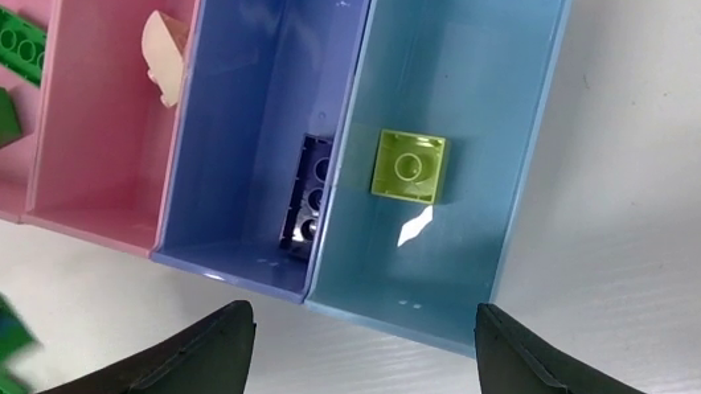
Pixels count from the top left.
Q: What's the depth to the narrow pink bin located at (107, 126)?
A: 27.8 cm.
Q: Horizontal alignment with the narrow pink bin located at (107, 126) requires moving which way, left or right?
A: Left.
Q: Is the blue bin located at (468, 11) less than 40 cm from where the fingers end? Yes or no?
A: Yes.
